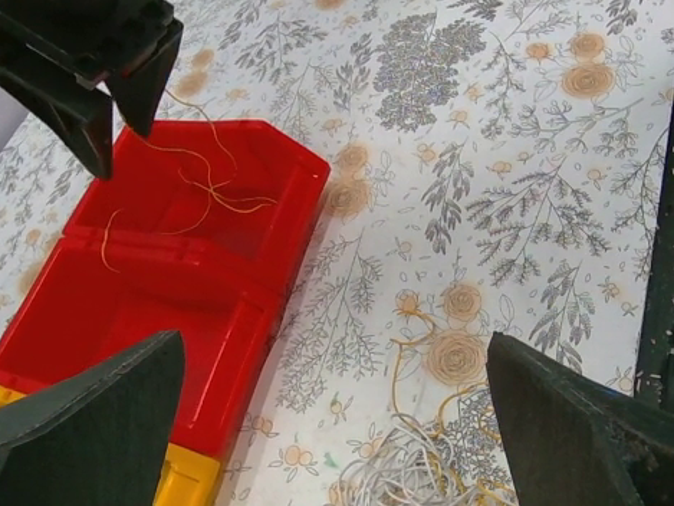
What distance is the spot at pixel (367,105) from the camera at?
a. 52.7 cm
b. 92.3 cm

a

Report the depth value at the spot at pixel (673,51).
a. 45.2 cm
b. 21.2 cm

a

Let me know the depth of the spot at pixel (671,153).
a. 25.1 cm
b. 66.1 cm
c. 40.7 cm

c

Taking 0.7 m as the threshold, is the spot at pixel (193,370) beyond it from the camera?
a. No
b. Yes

a

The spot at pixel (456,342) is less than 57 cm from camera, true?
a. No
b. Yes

b

